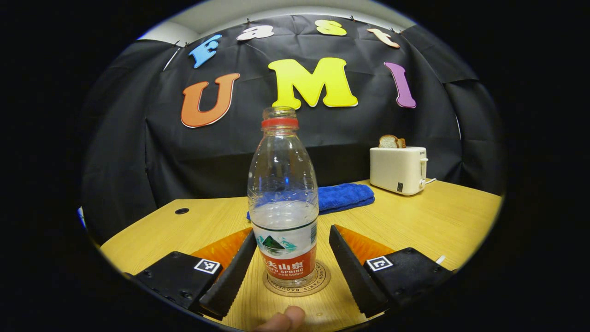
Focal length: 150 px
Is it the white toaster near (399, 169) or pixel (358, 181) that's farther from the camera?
pixel (358, 181)
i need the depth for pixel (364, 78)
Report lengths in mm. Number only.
480
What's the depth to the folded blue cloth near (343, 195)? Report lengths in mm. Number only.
339
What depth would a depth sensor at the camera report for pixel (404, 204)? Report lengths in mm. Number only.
286
